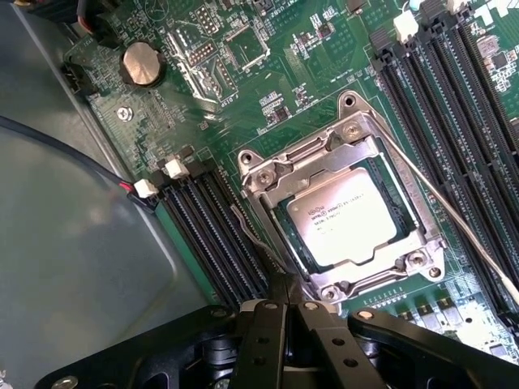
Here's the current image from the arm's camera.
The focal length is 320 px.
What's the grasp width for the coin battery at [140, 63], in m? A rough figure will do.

0.02m

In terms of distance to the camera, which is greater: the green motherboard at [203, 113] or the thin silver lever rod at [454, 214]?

the green motherboard

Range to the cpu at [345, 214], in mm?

154mm

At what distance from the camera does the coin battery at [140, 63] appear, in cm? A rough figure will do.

16cm

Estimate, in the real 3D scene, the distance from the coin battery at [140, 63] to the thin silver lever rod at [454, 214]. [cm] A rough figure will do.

16cm

